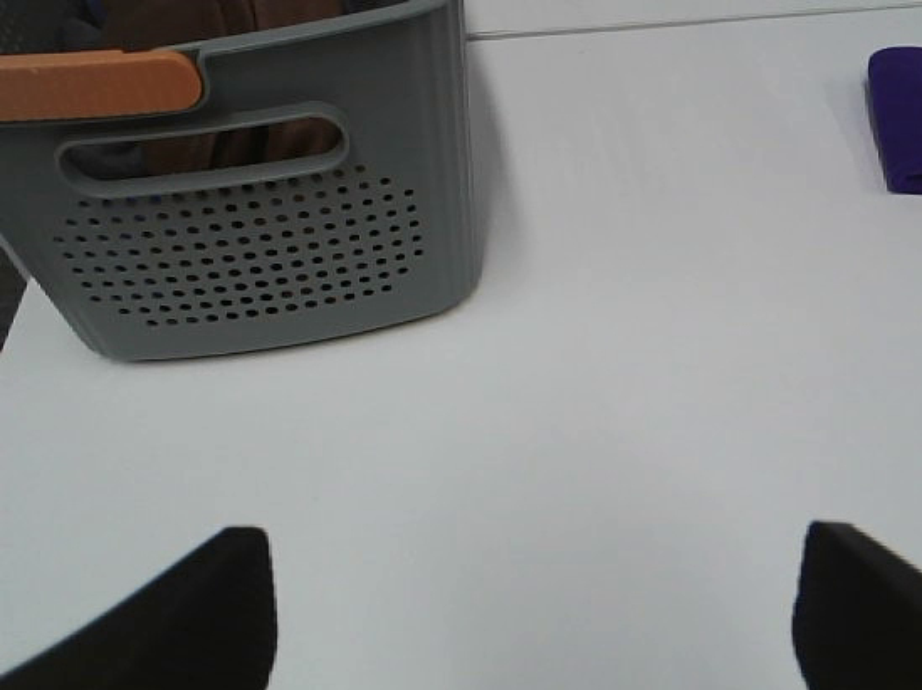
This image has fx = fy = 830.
How much further along its pointing direction must the tool tip go to reach the level of the orange handle @ x=101, y=84? Reply in plain English.
Answer:
The forward offset of the orange handle @ x=101, y=84 from the gripper's fingertips along the gripper's pointing direction is 243 mm.
How do I reposition the tool tip sideways and up or down so it's aimed at the orange handle @ x=101, y=84? Reply in plain English.
Answer:
In the plane perpendicular to the gripper's axis, the tool must move to align with the orange handle @ x=101, y=84 by 164 mm left and 59 mm up.
